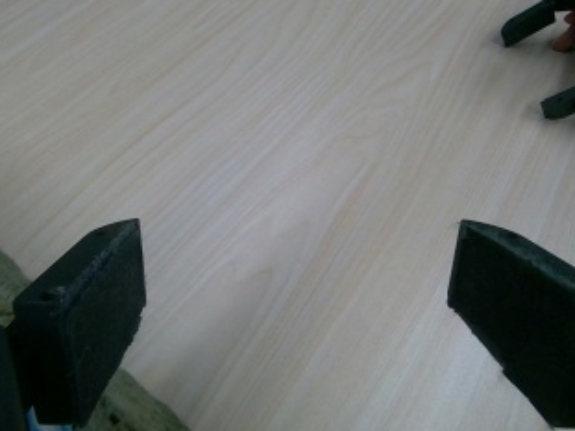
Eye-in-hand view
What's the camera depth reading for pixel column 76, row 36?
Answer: Close to 33.1 cm.
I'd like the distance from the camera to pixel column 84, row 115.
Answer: Its depth is about 29.0 cm.
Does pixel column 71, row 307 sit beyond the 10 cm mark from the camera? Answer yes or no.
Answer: no
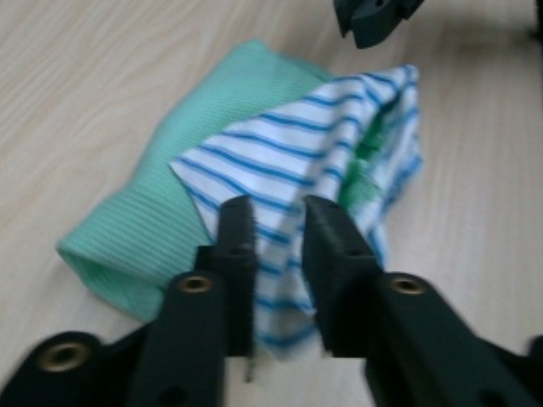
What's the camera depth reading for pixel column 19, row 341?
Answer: Close to 14.1 cm.
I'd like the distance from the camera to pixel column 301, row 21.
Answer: Its depth is about 27.3 cm.
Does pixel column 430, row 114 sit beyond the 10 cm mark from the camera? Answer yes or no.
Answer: yes
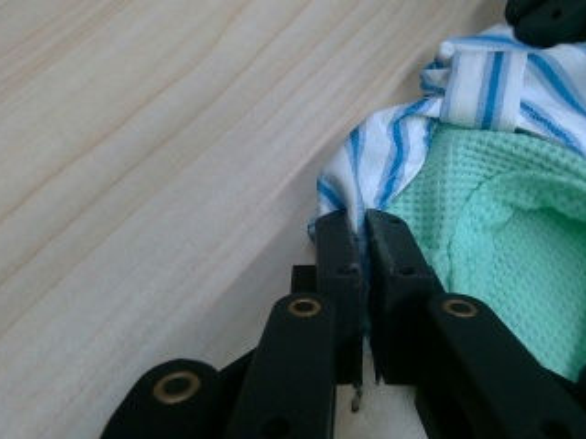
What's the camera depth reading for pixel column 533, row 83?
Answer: Close to 10.7 cm.
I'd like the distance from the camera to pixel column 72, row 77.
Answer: Its depth is about 13.4 cm.
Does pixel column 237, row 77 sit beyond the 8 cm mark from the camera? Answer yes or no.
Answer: yes
